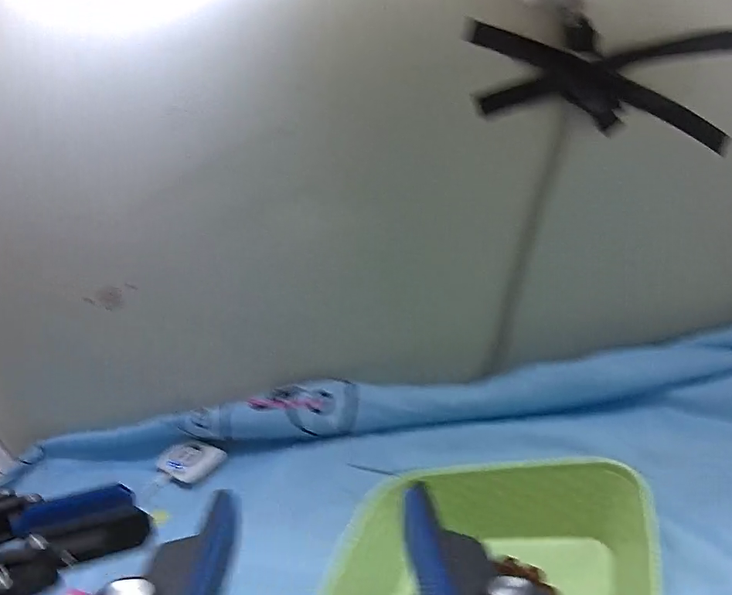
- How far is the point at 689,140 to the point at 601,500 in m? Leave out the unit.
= 0.263
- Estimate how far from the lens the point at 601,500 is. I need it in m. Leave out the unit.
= 0.234
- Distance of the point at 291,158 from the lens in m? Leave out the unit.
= 0.368
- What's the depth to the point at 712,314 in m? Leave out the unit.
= 0.325
